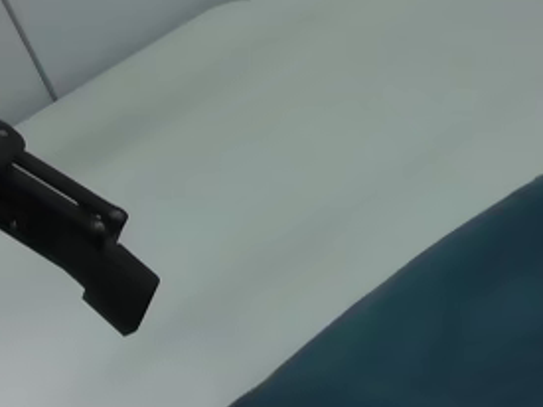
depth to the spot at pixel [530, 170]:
54.0 cm
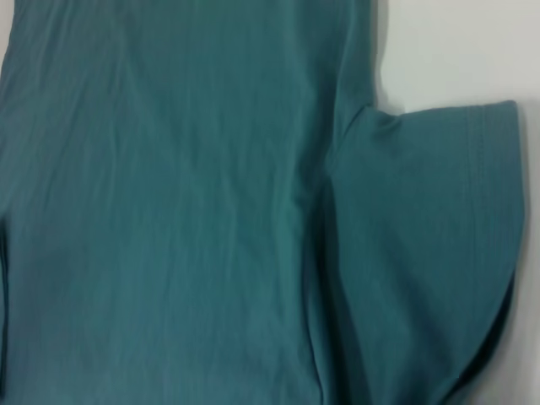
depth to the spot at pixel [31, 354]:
41.4 cm
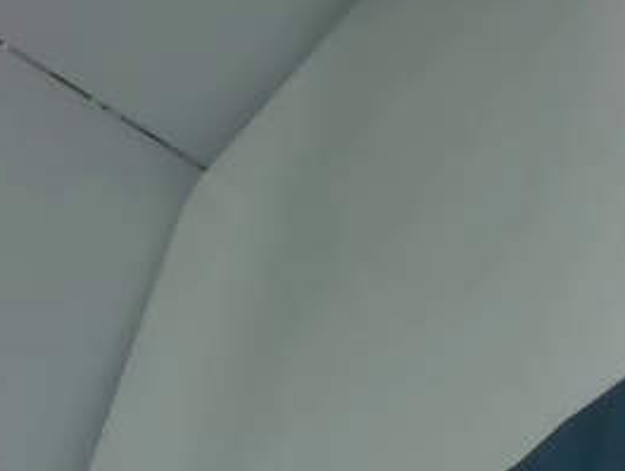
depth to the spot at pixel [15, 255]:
117.5 cm
